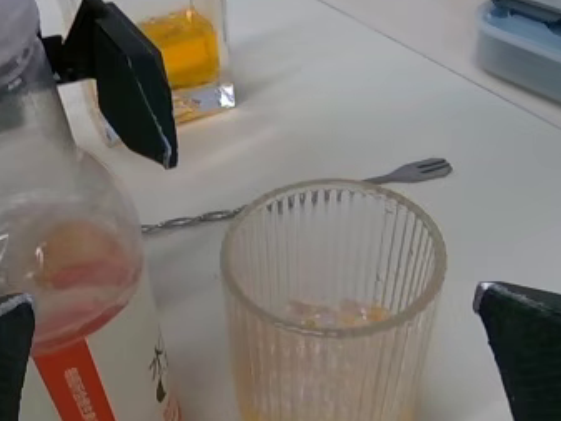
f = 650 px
**How far away from the viewer does the surface at (298, 127) sit? Roughly is fine.**
Approx. 42 cm

**farther from camera: the surface at (90, 25) than the surface at (317, 112)?**
No

**Guess how far the surface at (540, 298) is from the lens. Roughly is fine.**
Approx. 9 cm

**please estimate depth for the surface at (89, 343)
Roughly is fine.**
Approx. 17 cm

**From where this photo was taken, how far away is the surface at (232, 95)? Roughly is fine.**
Approx. 43 cm

